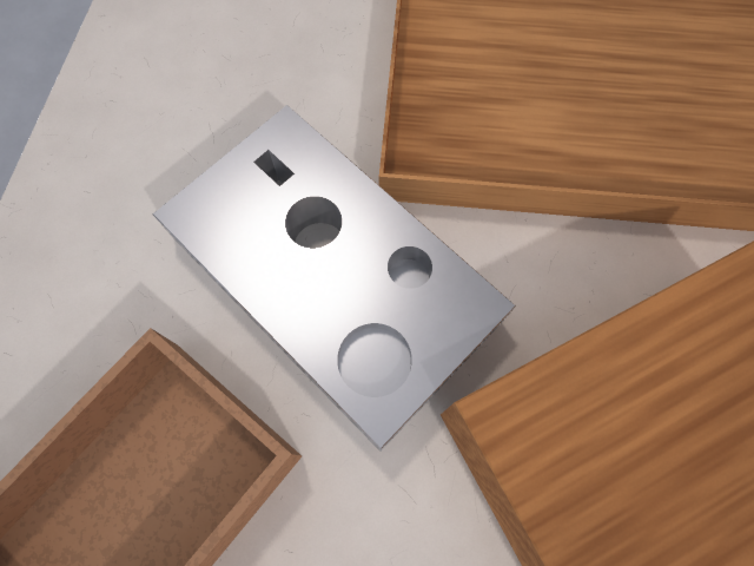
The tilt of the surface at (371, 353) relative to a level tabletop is 0°.
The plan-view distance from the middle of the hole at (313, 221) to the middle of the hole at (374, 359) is 0.07 metres.
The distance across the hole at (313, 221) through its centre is 0.03 metres.
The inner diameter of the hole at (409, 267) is 0.02 metres.
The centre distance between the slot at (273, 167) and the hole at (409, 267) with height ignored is 0.08 metres.
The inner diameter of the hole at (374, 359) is 0.03 metres.
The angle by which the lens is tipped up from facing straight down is 19°.
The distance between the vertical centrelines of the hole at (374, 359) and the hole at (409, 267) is 0.05 metres.
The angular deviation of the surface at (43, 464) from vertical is 0°.
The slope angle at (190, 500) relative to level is 0°.
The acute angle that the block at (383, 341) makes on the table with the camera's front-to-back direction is 46°.
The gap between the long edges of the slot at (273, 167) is 0.01 metres.
